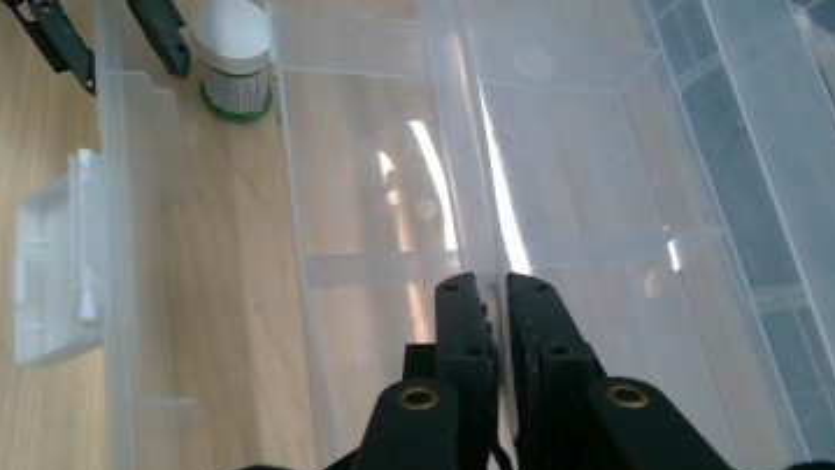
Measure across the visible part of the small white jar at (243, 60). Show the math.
True size ≈ 3.4 cm
Endpoints: (203, 60), (268, 60)
Apparent size = 268 - 203 = 65 px
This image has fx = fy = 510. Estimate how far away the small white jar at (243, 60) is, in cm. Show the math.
Distance = focal length * true size / apparent size = 510 * 3.4 / 65 = 26.7 cm
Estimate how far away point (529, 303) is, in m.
0.10
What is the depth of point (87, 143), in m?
0.27
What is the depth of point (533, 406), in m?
0.08
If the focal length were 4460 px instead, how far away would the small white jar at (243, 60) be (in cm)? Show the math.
Distance = focal length * true size / apparent size = 4460 * 3.4 / 65 = 233.3 cm
